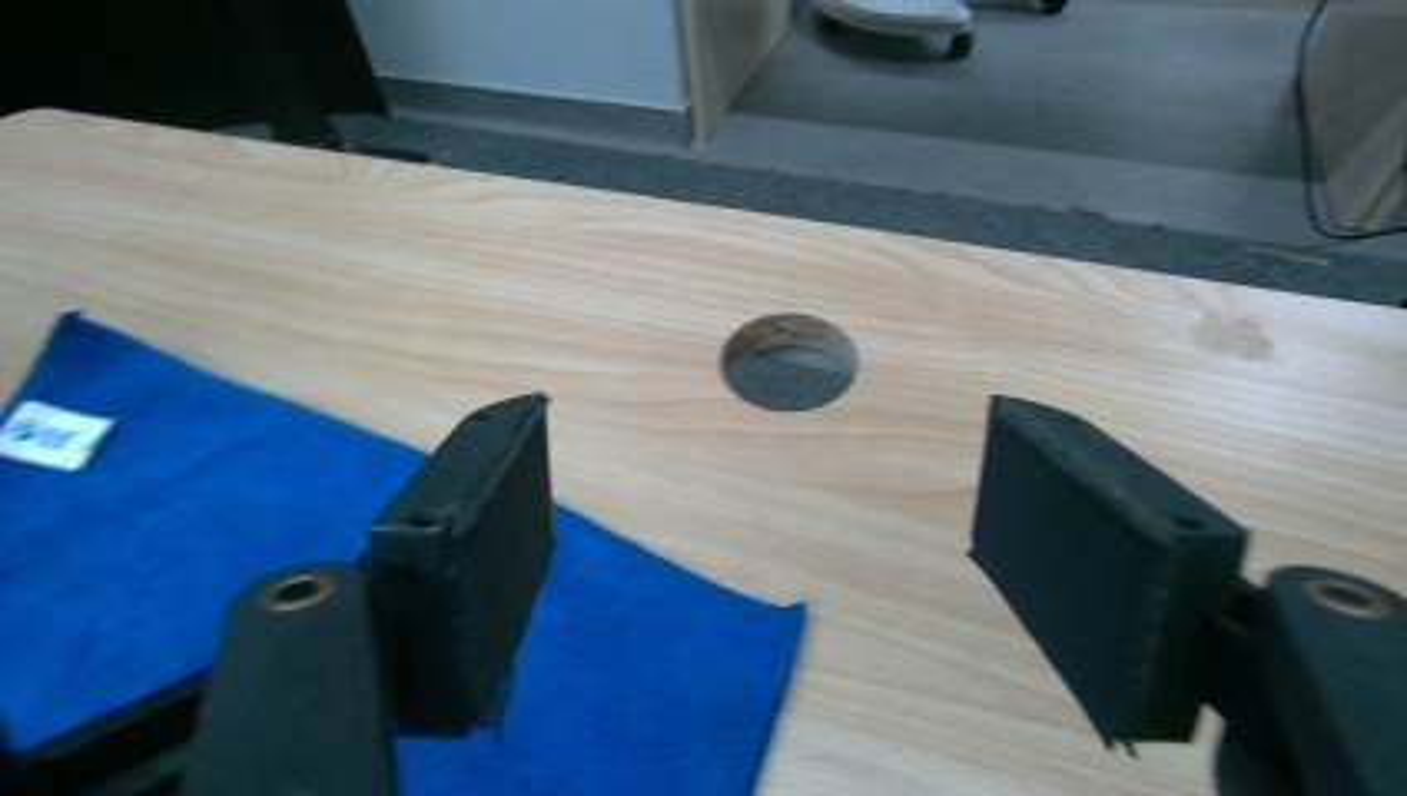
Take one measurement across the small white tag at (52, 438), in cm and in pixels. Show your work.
Real size ≈ 2.2 cm
Edges: (46, 467), (60, 409)
Apparent size = √((60 - 46)² + (467 - 409)²) = 60 px
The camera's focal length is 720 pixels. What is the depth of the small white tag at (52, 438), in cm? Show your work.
Distance = focal length × real size / apparent size = 720 × 2.2 / 60 = 26.4 cm
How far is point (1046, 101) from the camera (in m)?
1.478
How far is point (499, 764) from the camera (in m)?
0.177
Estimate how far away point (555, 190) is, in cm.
35.0
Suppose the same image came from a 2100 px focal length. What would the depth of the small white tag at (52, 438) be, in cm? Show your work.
Distance = focal length × real size / apparent size = 2100 × 2.2 / 60 = 77.0 cm
